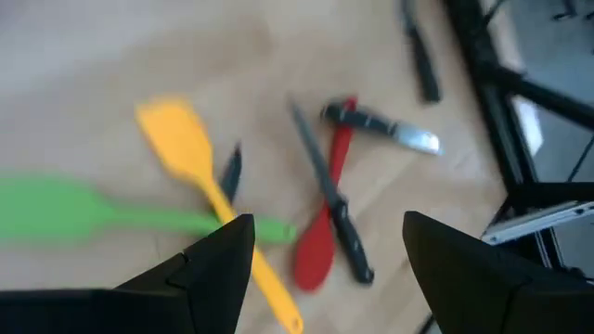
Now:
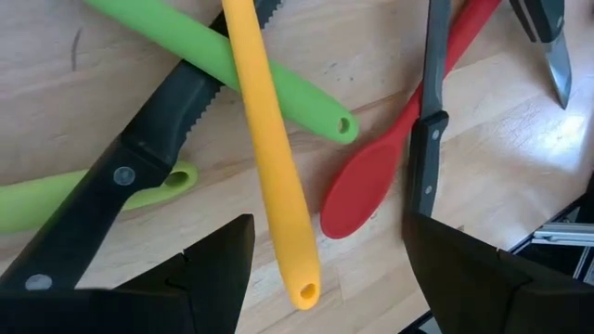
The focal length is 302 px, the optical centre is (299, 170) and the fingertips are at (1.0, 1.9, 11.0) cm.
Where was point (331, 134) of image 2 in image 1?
[278, 238]
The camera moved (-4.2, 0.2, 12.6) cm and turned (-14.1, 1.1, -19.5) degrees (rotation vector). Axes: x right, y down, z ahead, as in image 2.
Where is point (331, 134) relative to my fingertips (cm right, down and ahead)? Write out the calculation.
In image 1: (278, 238)
Lens distortion: small
Corrected for the turn = (278, 238) rotated by (14.1, -1.1, 19.5) degrees = (264, 152)
Parallax in x = 264 - 331 = -67 px
Pixels from centre = 264 - 299 = -35 px
Depth = (focal length * move right - pixels from centre * move ahead) / parallax = (302 * (-4.2) - (-35) * 12.6) / (-67) = (-1268.4 - (-441)) / (-67) = -827.4 / (-67) = 12.3 cm
Right of the camera = (x - centre x) * depth / focal length = (331 - 299) * 12.3 / 302 = 1.3 cm
Down from the camera = (y - centre y) * depth / focal length = (134 - 170) * 12.3 / 302 = -1.5 cm
From the fingertips = (right, down, depth) - fingertips = (1.3, -1.5, 12.3) - (1.0, 1.9, 11.0) = (0.3, -3.4, 1.3) cm
Between the fingers? no
